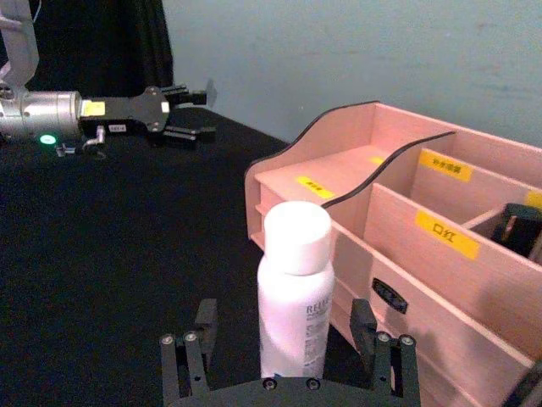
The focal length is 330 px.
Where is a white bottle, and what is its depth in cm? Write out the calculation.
Position in the image: (296, 277)
Edges: (258, 289), (332, 289)
Size in pixels = 332 - 258 = 74 px
Physical size ~ 4.0 cm
Distance = focal length * physical size / size in pixels = 330 * 4.0 / 74 = 17.8 cm
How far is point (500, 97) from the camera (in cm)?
36.4
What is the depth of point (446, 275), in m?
0.250
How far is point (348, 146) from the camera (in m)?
0.414
